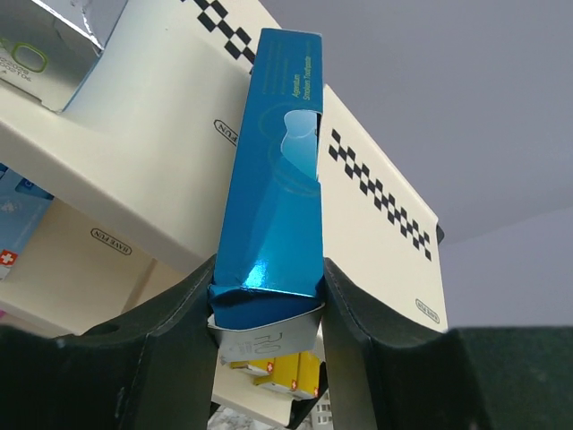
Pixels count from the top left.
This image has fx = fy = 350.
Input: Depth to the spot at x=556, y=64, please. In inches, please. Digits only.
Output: 18.5
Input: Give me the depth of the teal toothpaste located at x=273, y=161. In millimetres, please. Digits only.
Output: 155
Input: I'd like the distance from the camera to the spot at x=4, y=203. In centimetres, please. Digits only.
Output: 26.0
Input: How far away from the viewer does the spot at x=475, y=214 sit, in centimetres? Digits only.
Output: 83.7
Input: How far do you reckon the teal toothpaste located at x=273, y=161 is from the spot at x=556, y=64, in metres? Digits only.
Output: 0.519
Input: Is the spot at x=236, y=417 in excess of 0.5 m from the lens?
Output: yep
